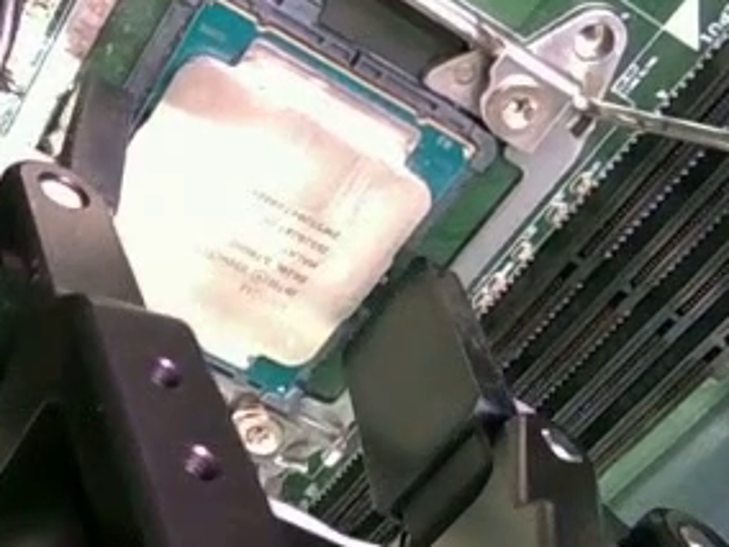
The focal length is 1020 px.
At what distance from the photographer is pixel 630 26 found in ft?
0.50

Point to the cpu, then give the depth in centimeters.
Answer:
(268, 209), 15.1 centimeters

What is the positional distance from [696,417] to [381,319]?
70 millimetres

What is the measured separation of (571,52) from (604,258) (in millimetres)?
35

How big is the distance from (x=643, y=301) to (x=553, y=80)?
44mm

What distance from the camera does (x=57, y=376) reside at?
8.4 cm

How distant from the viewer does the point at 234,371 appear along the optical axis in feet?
0.56

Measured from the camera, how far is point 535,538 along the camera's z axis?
0.327ft

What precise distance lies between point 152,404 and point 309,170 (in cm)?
7.6

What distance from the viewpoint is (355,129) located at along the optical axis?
0.485 feet

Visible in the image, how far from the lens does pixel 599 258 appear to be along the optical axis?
0.17 metres

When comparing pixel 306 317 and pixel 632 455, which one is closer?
pixel 306 317

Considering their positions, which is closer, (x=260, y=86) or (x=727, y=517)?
(x=260, y=86)

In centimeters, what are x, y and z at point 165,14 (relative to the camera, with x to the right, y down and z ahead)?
(-2.8, -3.7, 14.2)

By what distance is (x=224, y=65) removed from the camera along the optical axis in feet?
0.46

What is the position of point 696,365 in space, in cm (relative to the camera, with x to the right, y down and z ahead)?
(5.5, 1.6, 18.3)

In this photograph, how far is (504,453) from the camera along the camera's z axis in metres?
0.12

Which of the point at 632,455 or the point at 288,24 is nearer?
the point at 288,24
